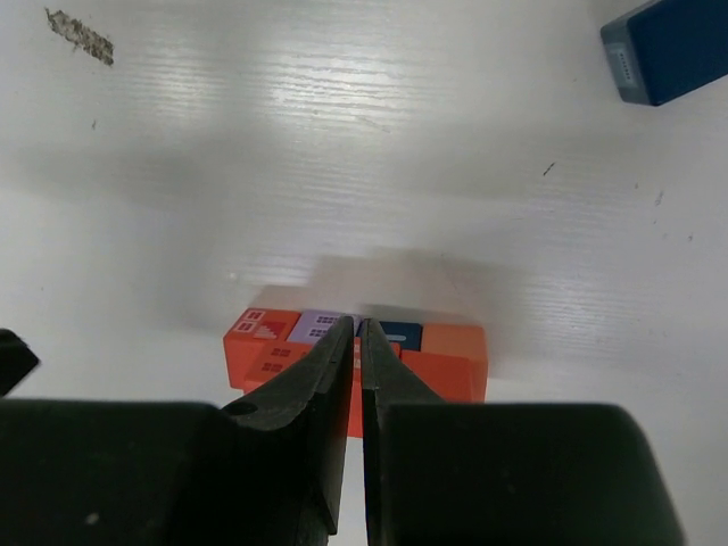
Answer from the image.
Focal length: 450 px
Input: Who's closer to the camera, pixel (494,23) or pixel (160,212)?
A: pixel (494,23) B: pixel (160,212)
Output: A: pixel (494,23)
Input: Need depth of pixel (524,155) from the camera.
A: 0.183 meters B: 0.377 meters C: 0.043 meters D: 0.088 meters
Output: A: 0.183 meters
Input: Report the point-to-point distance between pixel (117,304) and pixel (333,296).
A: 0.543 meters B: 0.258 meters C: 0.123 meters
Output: C: 0.123 meters
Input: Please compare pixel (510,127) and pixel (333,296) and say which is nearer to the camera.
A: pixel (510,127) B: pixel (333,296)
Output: A: pixel (510,127)
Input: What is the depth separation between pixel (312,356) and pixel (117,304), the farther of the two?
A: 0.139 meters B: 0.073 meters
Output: A: 0.139 meters
